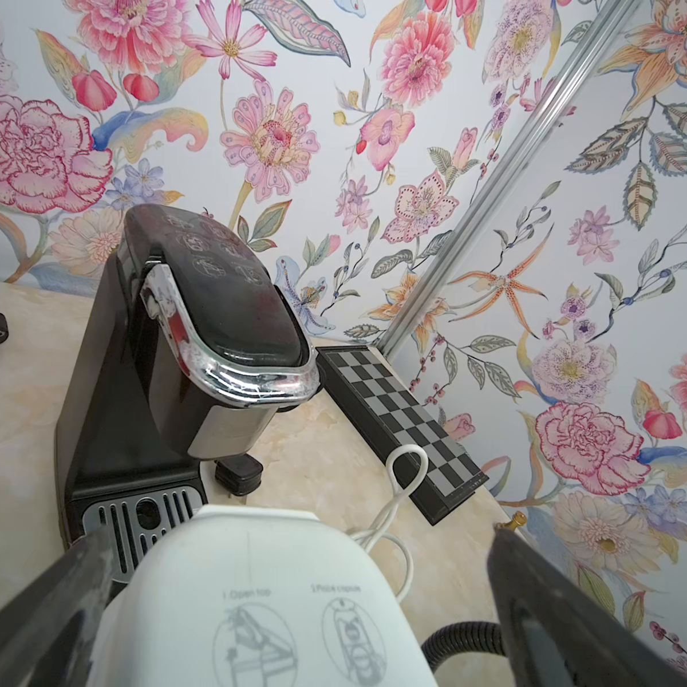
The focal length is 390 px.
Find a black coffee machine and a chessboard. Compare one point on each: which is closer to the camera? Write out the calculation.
Black coffee machine: at (194, 361), depth ≈ 19.6 cm
Chessboard: at (370, 394), depth ≈ 65.4 cm
Comparison: 19.6 < 65.4
Answer: black coffee machine
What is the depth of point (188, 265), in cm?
24.1
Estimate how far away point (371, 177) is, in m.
0.681
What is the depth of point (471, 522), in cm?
58.6
